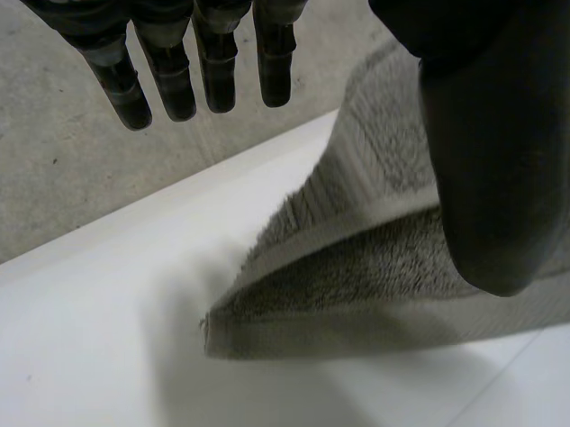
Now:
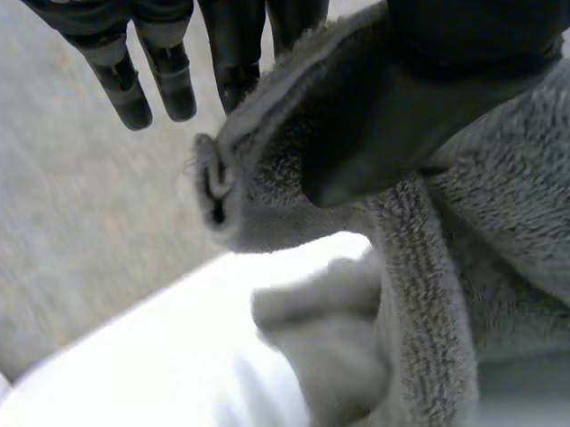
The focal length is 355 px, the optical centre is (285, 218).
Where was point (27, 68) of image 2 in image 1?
out of view
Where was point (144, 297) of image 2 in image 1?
[0, 260]
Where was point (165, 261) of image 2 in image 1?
[31, 217]
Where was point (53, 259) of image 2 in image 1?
out of view
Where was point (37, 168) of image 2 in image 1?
out of view
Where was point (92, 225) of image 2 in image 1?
out of view
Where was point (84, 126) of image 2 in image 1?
out of view
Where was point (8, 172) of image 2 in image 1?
out of view
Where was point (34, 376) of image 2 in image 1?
out of view
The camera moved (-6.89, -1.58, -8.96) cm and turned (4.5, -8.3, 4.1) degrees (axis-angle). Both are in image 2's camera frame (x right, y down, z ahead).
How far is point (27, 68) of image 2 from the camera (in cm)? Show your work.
Same point in image 1: out of view, so can't triangulate
Depth ≈ 53.1 cm
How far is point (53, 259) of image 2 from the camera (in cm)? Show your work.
Same point in image 1: out of view, so can't triangulate
Depth ≈ 56.9 cm
